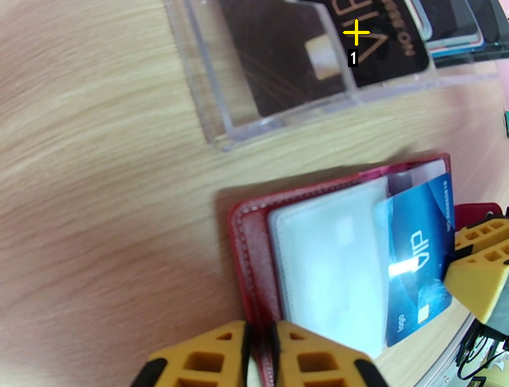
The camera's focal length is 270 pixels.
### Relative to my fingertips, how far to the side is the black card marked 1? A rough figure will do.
right by 2 cm

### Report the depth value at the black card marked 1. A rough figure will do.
~5 cm

